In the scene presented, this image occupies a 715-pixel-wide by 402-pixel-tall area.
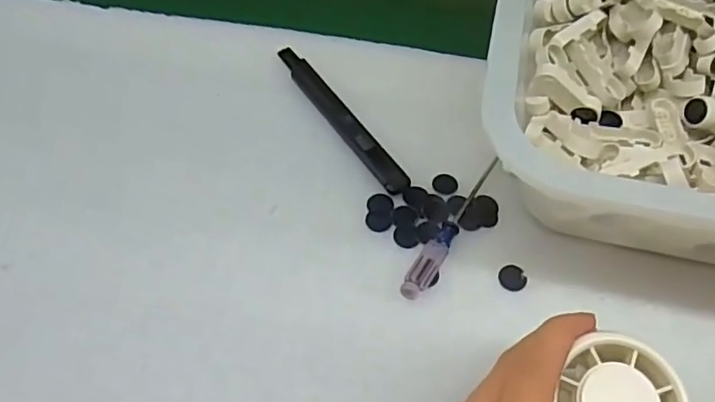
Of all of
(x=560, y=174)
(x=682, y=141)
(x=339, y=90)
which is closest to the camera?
(x=560, y=174)

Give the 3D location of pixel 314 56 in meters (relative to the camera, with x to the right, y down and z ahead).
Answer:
(-0.028, -0.098, 0.408)

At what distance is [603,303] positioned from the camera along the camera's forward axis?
31.3 cm

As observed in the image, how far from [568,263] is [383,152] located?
0.124 m

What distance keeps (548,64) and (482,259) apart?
0.397 feet

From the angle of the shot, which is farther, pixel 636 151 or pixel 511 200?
pixel 511 200

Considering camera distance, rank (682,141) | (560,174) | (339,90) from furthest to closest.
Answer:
(339,90) > (682,141) > (560,174)

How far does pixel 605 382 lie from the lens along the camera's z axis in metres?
0.227

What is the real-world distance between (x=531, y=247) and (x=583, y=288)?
3.5 centimetres

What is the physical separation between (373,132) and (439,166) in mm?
46

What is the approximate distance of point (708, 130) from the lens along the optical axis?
344 millimetres

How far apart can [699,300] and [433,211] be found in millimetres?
156

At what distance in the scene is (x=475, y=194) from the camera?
1.147ft

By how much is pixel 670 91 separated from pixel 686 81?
14 mm

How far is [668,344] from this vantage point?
30.2 centimetres

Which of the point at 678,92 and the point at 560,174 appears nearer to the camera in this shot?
the point at 560,174

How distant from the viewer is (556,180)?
0.955ft

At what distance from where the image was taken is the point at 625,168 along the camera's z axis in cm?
30.2

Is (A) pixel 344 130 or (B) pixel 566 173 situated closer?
(B) pixel 566 173

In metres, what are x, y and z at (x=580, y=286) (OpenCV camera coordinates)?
(0.122, 0.047, 0.319)

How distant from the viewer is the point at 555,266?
0.325 m

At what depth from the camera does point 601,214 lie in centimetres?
29.5

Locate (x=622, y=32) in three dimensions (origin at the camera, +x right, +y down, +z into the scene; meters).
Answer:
(0.165, -0.105, 0.363)
